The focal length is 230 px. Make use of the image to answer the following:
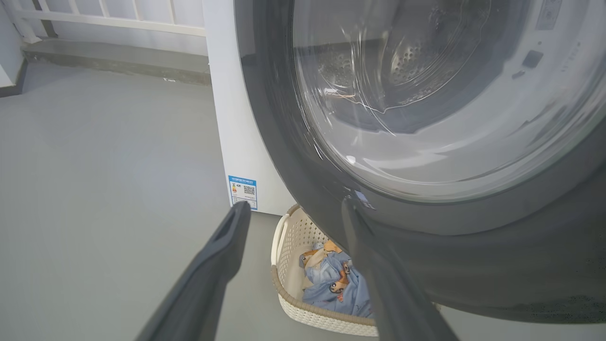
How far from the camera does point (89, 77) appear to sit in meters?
1.029

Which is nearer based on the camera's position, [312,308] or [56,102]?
[312,308]

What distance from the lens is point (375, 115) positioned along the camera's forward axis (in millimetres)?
423

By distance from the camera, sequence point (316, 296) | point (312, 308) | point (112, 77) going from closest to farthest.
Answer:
point (312, 308)
point (316, 296)
point (112, 77)

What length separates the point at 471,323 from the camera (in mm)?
461

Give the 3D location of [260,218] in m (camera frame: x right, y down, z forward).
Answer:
(-0.108, 0.137, 0.602)

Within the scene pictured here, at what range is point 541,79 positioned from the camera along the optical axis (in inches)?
12.91

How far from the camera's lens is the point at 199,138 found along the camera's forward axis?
2.604ft

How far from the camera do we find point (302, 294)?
45.3cm

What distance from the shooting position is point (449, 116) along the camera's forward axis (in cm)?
39.4

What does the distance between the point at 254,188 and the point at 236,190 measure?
0.049m

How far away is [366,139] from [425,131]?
10.3cm

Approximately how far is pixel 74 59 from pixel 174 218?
1083mm

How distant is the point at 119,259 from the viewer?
1.573 ft

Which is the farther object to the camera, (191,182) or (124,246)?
(191,182)

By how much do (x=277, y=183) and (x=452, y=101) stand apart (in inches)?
14.32

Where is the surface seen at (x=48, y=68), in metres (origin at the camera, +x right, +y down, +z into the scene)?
(-1.230, -0.473, 1.058)

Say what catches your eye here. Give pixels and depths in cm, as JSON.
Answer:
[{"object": "blue label sticker", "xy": [244, 192], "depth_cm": 55.3}]
